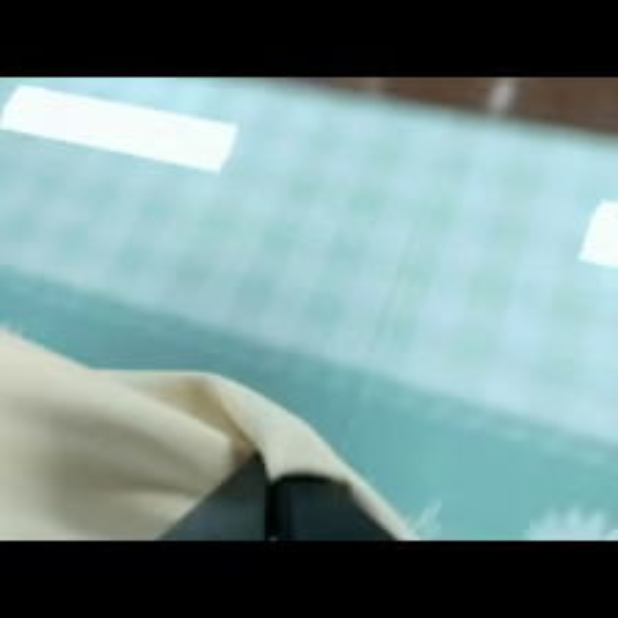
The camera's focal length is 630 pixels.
Q1. i need the depth for the spot at pixel (404, 111)
A1. 0.776 m

Q2. is the spot at pixel (26, 117) closer than 0.34 m to the camera
A2. no

Q3. How much distance separates the camera from the spot at pixel (384, 108)?
A3. 0.783 m

Q4. Compute the norm of the vector from the spot at pixel (26, 117) to the spot at pixel (384, 108).
A4. 0.473 m

Q5. From the camera, how far is the spot at pixel (404, 142)?
A5. 0.759 m

Q6. What's the distance to the spot at pixel (92, 161) from the camera position?
A6. 0.809 m

